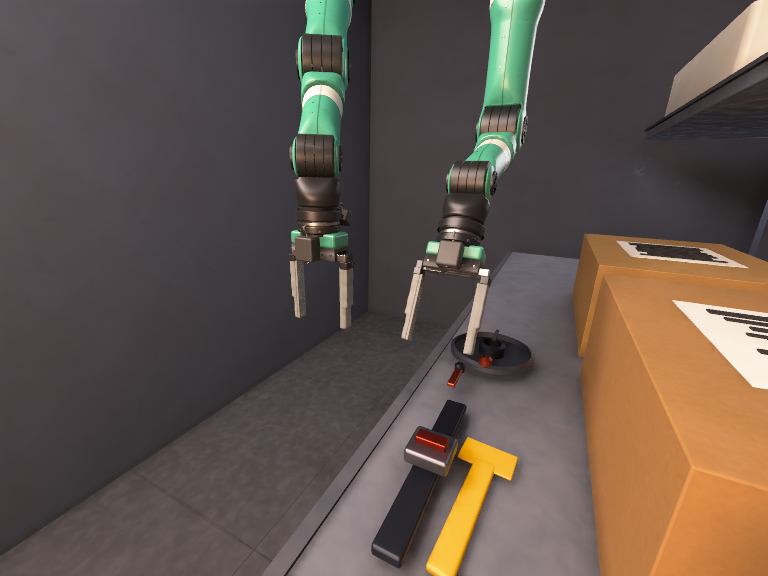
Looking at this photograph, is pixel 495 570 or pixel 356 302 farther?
pixel 356 302

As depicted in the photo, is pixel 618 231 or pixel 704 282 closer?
pixel 704 282

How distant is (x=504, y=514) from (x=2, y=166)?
1.477 m

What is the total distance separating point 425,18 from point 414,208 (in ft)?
4.147

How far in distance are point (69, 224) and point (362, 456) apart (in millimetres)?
1264

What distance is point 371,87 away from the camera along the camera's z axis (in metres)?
2.607

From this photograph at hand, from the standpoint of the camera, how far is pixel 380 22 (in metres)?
2.453

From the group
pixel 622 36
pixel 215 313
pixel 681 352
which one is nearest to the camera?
pixel 681 352

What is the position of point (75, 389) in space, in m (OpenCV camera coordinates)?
(-1.090, 0.359, 1.203)

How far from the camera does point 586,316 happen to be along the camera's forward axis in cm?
77.5

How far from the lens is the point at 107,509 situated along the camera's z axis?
1.252 meters

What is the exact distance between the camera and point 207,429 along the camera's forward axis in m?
1.655

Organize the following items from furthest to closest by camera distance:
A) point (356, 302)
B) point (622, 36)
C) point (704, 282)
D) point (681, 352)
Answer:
point (356, 302), point (622, 36), point (704, 282), point (681, 352)

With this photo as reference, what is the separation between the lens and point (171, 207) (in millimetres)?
1403

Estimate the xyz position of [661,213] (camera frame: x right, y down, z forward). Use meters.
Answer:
(1.656, -0.445, 2.033)

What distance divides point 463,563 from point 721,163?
98.85 inches

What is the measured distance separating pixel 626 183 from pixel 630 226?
0.865ft

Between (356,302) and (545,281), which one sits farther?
(356,302)

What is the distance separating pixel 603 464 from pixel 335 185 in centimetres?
49.6

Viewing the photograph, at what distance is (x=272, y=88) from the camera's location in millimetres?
1771

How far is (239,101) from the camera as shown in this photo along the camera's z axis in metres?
1.609

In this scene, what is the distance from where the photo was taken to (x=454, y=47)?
228.6cm

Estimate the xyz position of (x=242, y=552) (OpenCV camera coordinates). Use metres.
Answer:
(-0.466, 0.870, 1.121)
